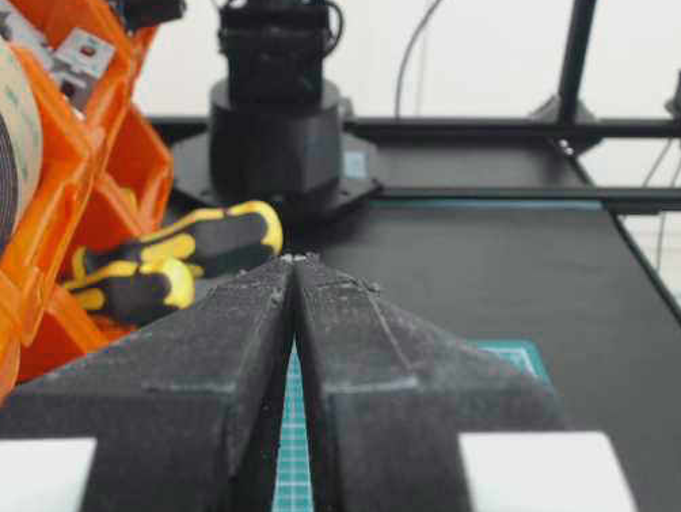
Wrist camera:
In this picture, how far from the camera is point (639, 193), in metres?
0.826 m.
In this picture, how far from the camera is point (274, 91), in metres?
0.773 m.
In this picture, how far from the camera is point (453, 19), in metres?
1.958 m.
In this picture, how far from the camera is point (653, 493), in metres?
0.496 m.
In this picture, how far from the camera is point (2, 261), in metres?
0.251 m.
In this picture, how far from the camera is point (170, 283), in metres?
0.372 m.
